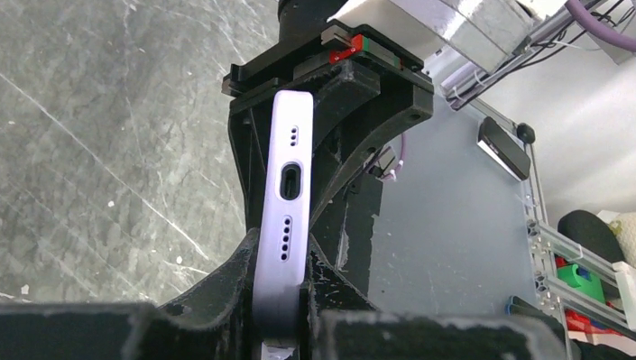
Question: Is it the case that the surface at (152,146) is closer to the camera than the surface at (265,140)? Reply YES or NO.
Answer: NO

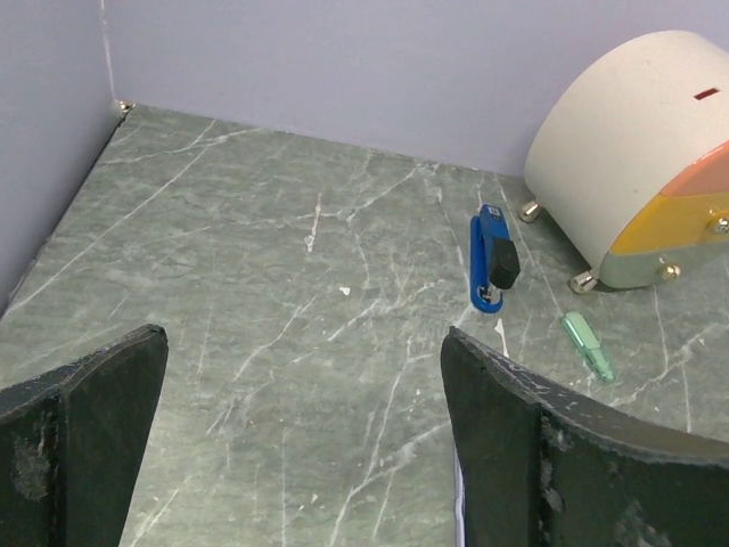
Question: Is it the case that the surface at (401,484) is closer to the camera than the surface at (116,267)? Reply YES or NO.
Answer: YES

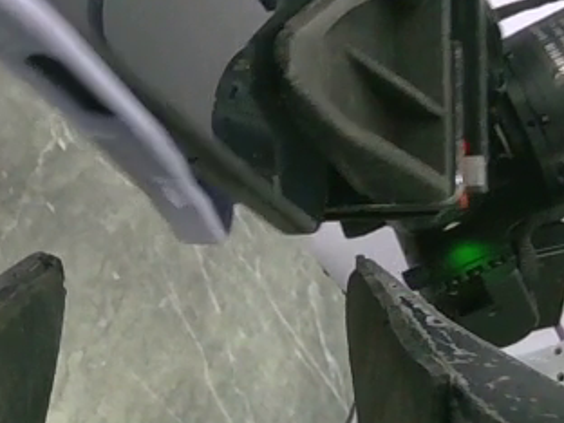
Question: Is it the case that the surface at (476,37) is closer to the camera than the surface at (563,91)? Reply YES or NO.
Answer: YES

